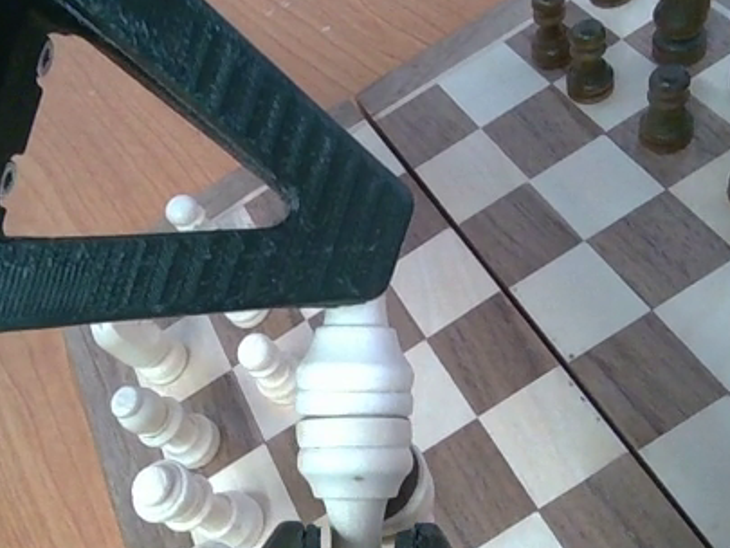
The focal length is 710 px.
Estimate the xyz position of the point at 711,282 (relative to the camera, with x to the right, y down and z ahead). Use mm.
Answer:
(98, 2, 200)

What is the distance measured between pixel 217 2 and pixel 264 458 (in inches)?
10.98

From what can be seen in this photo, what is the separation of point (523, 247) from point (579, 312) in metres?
0.03

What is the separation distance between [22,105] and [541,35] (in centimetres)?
19.3

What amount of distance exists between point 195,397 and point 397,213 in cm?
16.6

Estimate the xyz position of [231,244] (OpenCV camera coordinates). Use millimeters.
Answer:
(-16, -3, 82)

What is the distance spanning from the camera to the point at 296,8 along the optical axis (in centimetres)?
36.9

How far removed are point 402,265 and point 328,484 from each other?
15.2cm

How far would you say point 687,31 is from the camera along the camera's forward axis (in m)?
0.23

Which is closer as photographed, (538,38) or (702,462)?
(702,462)

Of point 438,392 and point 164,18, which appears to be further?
point 438,392

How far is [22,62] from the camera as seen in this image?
4.14 inches

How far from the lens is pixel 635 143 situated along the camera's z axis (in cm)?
23.2

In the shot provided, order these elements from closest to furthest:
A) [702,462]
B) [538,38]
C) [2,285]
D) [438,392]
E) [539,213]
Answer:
[2,285] → [702,462] → [438,392] → [539,213] → [538,38]

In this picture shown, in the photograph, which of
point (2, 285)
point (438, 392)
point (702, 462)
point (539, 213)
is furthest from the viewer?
point (539, 213)

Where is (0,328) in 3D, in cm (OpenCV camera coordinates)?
(-3.9, 0.6, 7.5)

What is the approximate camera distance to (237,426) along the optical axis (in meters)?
0.23

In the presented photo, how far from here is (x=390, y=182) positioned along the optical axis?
0.09 meters

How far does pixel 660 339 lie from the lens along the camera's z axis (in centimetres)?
19.6

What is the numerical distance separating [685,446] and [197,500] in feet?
0.41

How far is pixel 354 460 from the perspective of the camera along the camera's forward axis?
85mm

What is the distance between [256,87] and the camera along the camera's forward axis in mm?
82

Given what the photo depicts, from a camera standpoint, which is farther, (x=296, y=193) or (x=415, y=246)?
(x=415, y=246)
